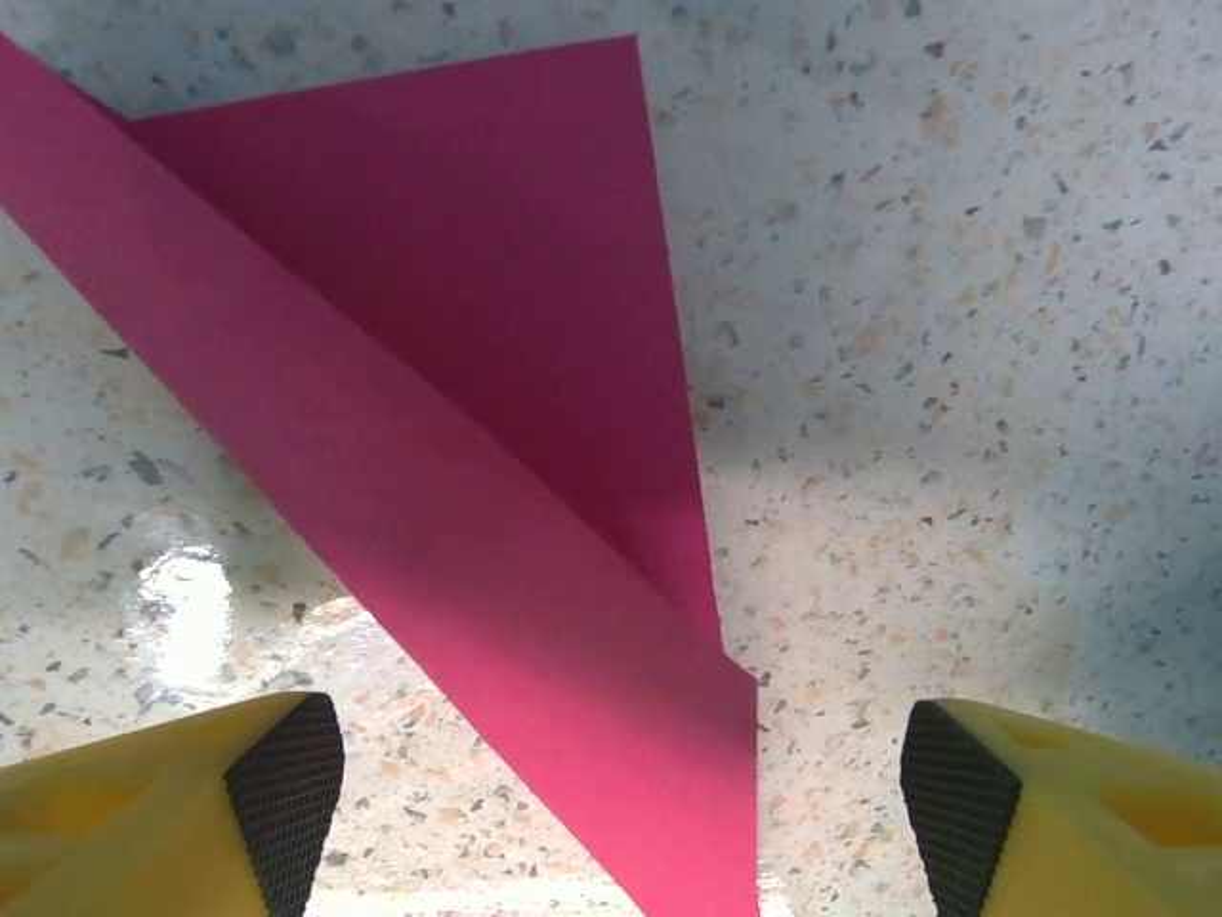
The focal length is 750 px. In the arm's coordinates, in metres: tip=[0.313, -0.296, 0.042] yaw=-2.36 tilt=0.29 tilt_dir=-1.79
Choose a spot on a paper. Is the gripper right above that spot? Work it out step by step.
Paper: pixel (396, 281)
Going straight down, the gripper lands at: (575, 609)
Offset right in the image ≈ -0.024 m
Offset up in the image ≈ 0.053 m
Image right, in the arm's axes = (cos(yaw), sin(yaw)) = (cos(-2.36), sin(-2.36)) = (-0.710, -0.704)
Image up, in the arm's axes = (-sin(yaw), cos(yaw)) = (0.704, -0.710)
Move = offset right * image right + offset up * image up = -0.024 * (-0.710, -0.704) + 0.053 * (0.704, -0.710) = (0.054, -0.021) m
Goal = tip + move = (0.313, -0.296) + (0.054, -0.021) = (0.367, -0.317) m
Length of the move = sqrt(0.054^2 + (-0.021)^2) = 0.058 m
Lined up (within 0.02 m)? 0.058 >= 0.02, so no
